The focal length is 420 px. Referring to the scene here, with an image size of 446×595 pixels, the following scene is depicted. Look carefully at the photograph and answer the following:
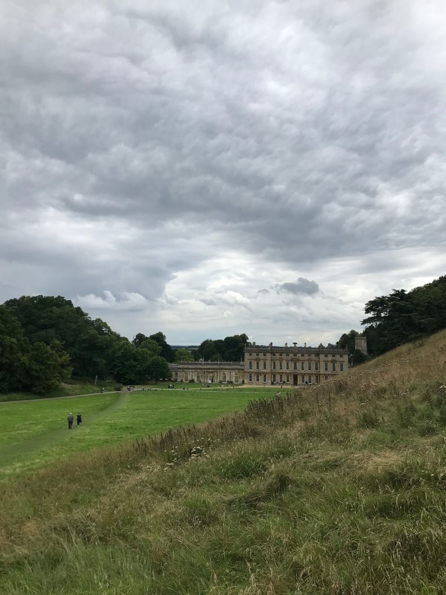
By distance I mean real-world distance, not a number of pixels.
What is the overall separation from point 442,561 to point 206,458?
19.6 feet

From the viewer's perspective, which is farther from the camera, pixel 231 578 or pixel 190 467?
pixel 190 467

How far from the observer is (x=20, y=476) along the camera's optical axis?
1291cm

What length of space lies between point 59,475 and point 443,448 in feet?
30.2

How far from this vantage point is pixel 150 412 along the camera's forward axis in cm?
3309

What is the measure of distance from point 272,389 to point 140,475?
7087 centimetres

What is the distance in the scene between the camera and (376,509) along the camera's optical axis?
5.18m

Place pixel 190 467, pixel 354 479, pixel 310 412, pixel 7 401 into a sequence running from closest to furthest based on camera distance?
pixel 354 479, pixel 190 467, pixel 310 412, pixel 7 401

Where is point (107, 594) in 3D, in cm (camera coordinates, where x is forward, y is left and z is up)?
(455, 125, -322)

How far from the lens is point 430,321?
39594 millimetres

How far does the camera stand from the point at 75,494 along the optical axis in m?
8.87

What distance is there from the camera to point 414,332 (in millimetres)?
41781

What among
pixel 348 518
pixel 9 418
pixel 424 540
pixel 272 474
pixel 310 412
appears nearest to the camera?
pixel 424 540

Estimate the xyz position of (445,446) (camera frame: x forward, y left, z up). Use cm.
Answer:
(630, -335, -224)

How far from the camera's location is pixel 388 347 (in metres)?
44.5

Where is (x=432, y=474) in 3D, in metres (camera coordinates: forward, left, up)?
(5.46, -2.74, -2.30)

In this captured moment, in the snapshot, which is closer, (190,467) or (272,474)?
(272,474)

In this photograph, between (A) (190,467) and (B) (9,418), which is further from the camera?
(B) (9,418)

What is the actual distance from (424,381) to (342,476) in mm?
5870

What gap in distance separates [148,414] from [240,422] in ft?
69.2

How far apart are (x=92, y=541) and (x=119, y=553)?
0.94m

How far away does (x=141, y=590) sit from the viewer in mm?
4691

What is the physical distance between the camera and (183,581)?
4781 mm
